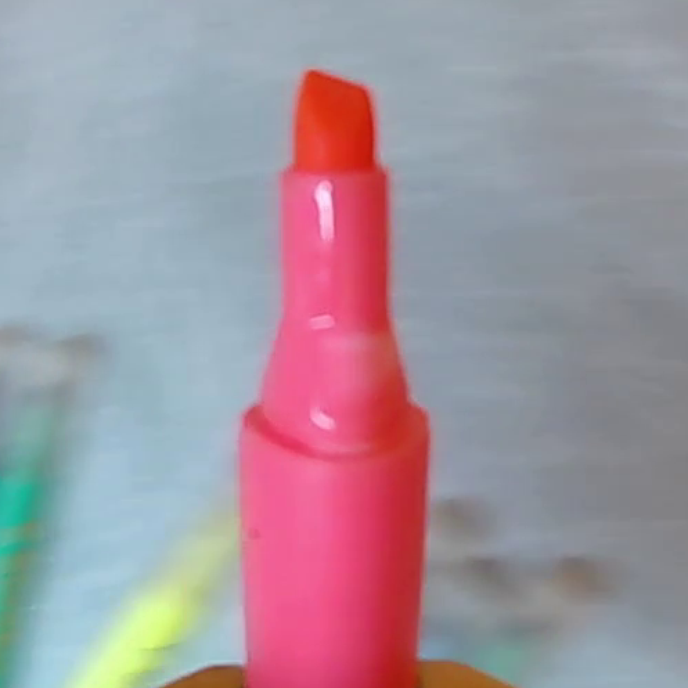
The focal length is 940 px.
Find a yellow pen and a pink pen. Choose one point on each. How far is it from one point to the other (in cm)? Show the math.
Yellow pen: at (170, 604), depth: about 20.8 cm
Pink pen: at (331, 436), depth: about 6.3 cm
Difference in the image plane: about 8.5 cm
Depth difference = 20.8 - 6.3 = 14.5 cm
Total distance = sqrt(difference in the image plane^2 + depth difference^2) = sqrt(8.5^2 + 14.5^2) = 16.8 cm
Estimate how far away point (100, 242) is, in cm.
26.5
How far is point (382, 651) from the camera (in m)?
0.066
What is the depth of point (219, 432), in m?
0.235
